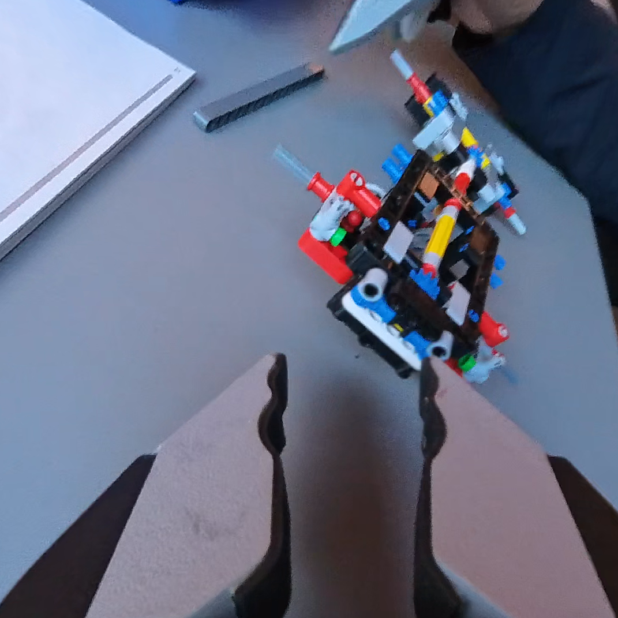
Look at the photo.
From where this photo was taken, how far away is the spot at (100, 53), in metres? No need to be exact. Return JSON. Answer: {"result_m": 0.25}
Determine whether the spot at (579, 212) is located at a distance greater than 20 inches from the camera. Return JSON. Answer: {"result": false}
